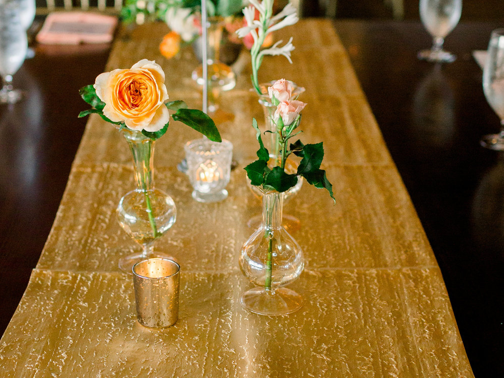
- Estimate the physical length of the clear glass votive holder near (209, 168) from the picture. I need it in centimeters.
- 8.4 centimeters
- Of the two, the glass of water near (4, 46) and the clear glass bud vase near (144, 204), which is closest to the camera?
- the clear glass bud vase
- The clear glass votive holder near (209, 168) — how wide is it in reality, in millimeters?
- 57 millimeters
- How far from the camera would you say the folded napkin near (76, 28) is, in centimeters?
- 244.2 centimeters
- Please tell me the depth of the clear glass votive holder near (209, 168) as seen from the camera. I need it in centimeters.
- 165.0 centimeters
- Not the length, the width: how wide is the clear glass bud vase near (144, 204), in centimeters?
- 7.1 centimeters
